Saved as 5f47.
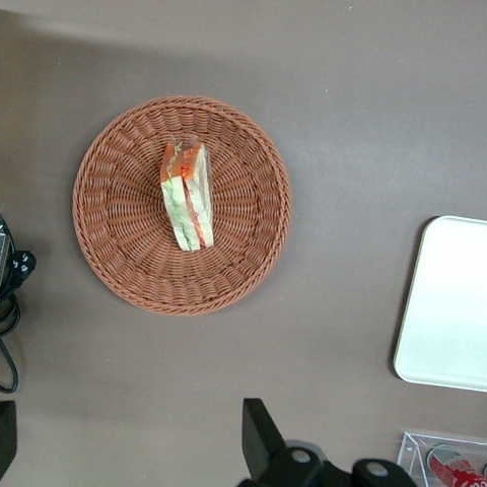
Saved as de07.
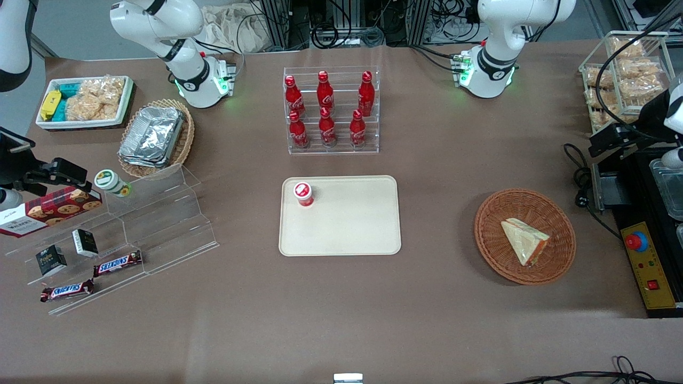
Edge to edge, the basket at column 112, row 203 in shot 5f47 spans 29.0 cm.
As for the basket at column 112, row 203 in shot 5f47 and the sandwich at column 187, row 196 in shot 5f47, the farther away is the basket.
